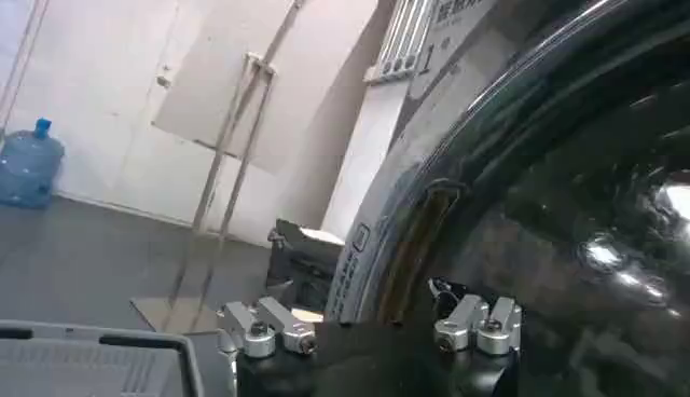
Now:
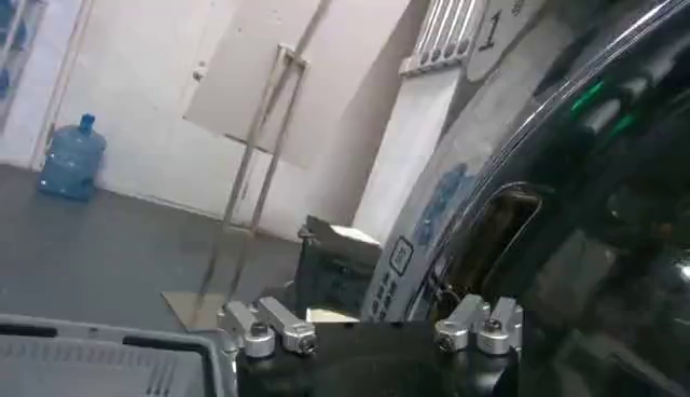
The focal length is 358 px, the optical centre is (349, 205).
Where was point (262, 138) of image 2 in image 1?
[231, 144]
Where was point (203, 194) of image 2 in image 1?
[168, 201]
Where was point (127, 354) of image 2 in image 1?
[104, 353]
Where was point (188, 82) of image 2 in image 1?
[151, 87]
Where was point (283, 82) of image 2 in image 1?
[251, 90]
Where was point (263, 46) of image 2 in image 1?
[232, 55]
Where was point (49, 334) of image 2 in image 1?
[23, 336]
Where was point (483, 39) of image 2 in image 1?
[422, 65]
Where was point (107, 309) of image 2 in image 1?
[74, 316]
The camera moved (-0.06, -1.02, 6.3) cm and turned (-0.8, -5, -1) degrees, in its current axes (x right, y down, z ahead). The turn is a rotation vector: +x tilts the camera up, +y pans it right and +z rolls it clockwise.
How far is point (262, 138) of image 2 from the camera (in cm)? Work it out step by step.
Same point in image 1: (231, 144)
Lens distortion: small
Without the rotation = (231, 144) rotated by (0.8, 5, 1) degrees = (266, 139)
Shift in x = 266 - 262 = 4 px, too small to triangulate
Depth by eye ≈ 136.9 cm
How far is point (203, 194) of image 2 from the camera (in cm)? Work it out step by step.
Same point in image 1: (168, 201)
Lens distortion: small
Without the rotation = (168, 201) rotated by (0.8, 5, 1) degrees = (206, 193)
Shift in x = 206 - 203 = 3 px, too small to triangulate
Depth by eye ≈ 310.8 cm
